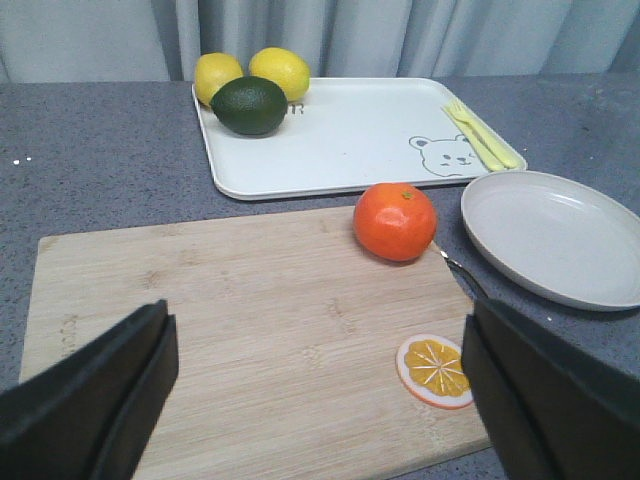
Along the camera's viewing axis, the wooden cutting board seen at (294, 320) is 36.1 cm out.
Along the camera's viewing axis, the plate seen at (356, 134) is 61.6 cm out.
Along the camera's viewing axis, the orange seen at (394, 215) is 40.1 cm out.
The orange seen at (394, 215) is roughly 6.9 cm across.
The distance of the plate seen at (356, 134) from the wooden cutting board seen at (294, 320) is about 31.9 cm.
